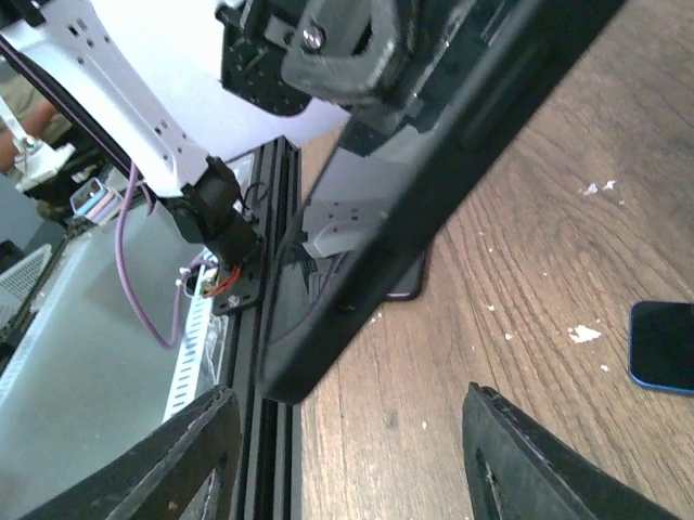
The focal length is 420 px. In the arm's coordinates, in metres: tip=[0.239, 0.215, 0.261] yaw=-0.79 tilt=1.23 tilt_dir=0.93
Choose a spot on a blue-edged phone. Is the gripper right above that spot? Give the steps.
Blue-edged phone: at (662, 338)
Where the gripper would land: below the picture
Offset right in the picture ≈ 0.144 m
Offset up in the picture ≈ 0.128 m
Picture right, in the arm's axes = (cos(yaw), sin(yaw)) = (cos(-0.79), sin(-0.79)) = (0.704, -0.710)
Picture up, in the arm's axes = (-sin(yaw), cos(yaw)) = (0.710, 0.704)
Move = offset right · picture right + offset up · picture up = 0.144 · (0.704, -0.710) + 0.128 · (0.710, 0.704) = (0.192, -0.012) m
New position = tip + move = (0.239, 0.215) + (0.192, -0.012) = (0.431, 0.203) m
Distance to move = √(0.192² + (-0.012)²) = 0.192 m
Lined up (within 0.02 m)? 0.192 ≥ 0.02, so no
